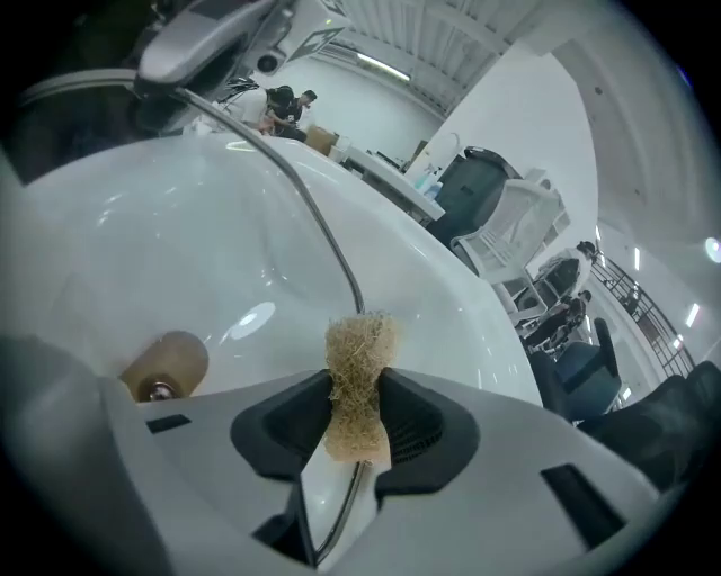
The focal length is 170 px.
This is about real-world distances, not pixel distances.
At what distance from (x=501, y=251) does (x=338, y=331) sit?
2.959 feet

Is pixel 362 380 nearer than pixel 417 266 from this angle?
Yes

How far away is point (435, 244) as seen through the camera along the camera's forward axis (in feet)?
0.728

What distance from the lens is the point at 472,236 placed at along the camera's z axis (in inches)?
35.45

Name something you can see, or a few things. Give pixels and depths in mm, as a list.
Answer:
- scrubber (361,366): 97 mm

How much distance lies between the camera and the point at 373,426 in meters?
0.095

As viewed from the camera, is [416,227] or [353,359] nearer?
[353,359]

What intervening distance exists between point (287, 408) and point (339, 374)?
41 mm

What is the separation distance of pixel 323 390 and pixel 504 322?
23.9 cm

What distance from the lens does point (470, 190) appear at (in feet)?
3.054

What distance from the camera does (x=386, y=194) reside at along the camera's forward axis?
670mm

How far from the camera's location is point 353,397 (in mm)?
95

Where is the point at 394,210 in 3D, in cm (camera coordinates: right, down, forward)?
(4.8, -9.7, 21.3)

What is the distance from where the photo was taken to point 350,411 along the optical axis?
0.095 meters

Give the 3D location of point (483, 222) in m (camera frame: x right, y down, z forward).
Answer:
(0.800, -0.393, 0.906)

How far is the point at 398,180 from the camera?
59.8cm

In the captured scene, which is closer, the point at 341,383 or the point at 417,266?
the point at 341,383

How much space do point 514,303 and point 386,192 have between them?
34.04 inches
